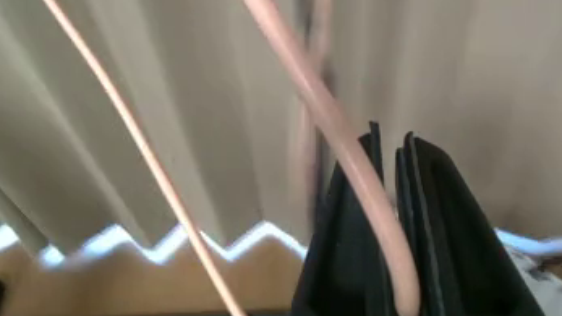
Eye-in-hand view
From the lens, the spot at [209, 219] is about 118 centimeters away.
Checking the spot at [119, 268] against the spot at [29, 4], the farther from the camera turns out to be the spot at [119, 268].
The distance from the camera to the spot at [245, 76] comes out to 83 centimeters.
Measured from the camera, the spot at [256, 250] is 121 centimeters away.
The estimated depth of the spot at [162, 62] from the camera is 83 centimeters.
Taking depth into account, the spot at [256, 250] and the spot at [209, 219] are 13 centimeters apart.
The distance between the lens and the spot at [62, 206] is 110 centimeters.
